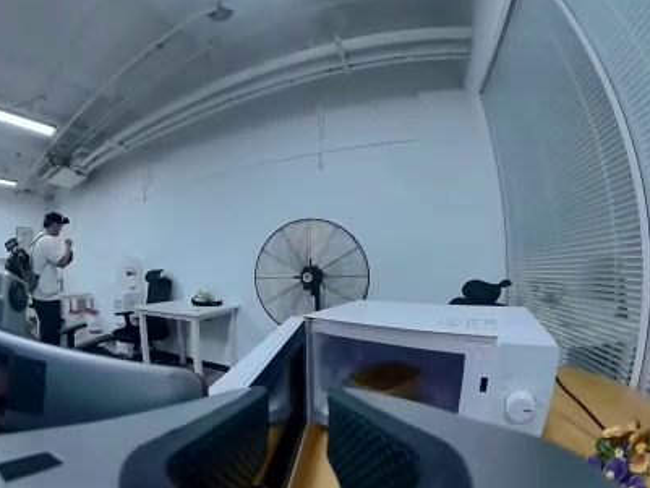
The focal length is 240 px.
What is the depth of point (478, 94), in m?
1.426
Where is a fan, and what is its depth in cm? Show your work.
Pixel: (312, 266)
Edges: (255, 281), (363, 249)
Apparent size = sqrt((363 - 255)^2 + (281 - 249)^2) = 113 px
True size: about 77.1 cm
Depth = focal length * true size / apparent size = 240 * 77.1 / 113 = 163.8 cm
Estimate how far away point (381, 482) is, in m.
0.062
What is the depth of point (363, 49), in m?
1.524
